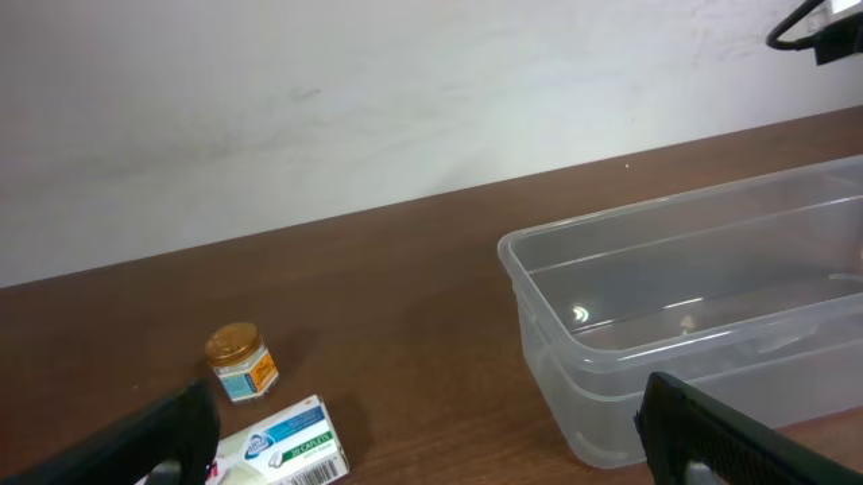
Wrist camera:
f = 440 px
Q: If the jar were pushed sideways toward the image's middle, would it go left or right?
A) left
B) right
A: B
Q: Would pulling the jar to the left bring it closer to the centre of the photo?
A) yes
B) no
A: B
